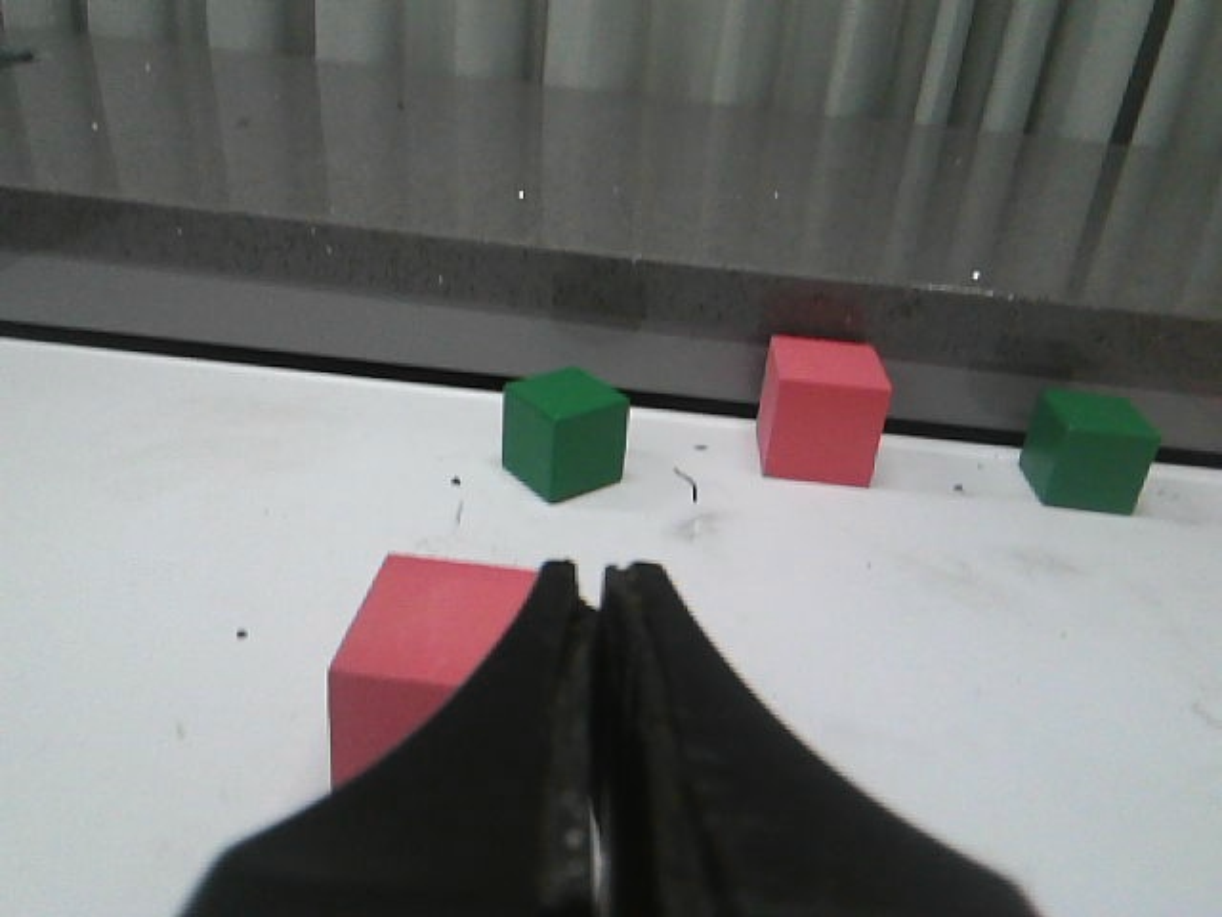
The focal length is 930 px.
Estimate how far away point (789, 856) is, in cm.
6.2
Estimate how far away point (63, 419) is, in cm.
51.9
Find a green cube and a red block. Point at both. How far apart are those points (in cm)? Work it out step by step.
Green cube: pixel (562, 419), depth: about 46.2 cm
Red block: pixel (825, 400), depth: about 50.0 cm
Difference across the image: about 13.9 cm
Depth difference = 50.0 - 46.2 = 3.8 cm
Straight-line distance = sqrt(difference across the image^2 + depth difference^2) = sqrt(13.9^2 + 3.8^2) = 14.4 cm
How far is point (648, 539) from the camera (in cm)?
46.1
